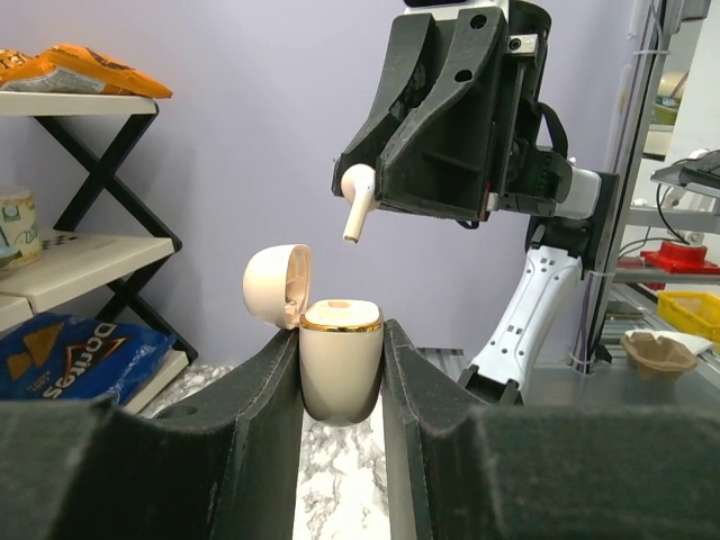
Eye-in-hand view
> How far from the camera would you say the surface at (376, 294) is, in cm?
77 cm
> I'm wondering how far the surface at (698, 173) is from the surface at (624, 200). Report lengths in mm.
159 mm
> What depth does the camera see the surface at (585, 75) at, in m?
0.64 m
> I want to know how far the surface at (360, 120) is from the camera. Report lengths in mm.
679 mm
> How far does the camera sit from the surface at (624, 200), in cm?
67 cm
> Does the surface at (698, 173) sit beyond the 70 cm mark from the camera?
no
